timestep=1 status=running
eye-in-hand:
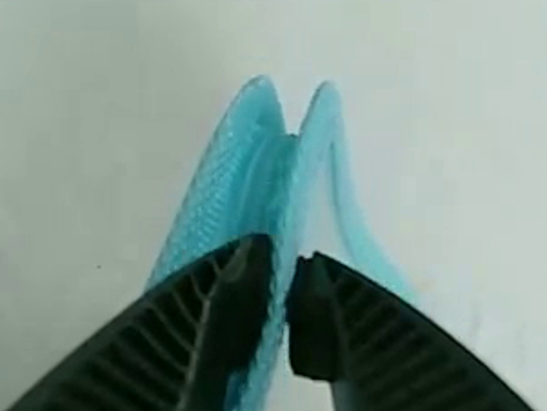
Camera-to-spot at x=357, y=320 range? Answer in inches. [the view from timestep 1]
4.5 inches.

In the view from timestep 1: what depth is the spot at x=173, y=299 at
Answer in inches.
4.7 inches.

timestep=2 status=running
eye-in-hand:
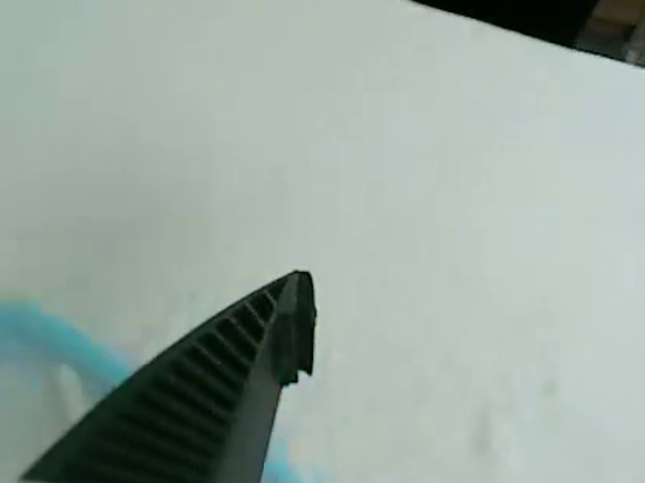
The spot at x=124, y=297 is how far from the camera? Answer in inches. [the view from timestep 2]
15.6 inches.

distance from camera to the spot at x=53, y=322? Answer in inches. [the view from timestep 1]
11.4 inches.

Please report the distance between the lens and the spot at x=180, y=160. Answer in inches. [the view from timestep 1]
11.3 inches.

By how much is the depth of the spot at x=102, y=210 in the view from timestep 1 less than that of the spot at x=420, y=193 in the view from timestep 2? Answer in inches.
5.0 inches.

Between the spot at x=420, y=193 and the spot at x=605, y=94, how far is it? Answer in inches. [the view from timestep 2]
5.5 inches.

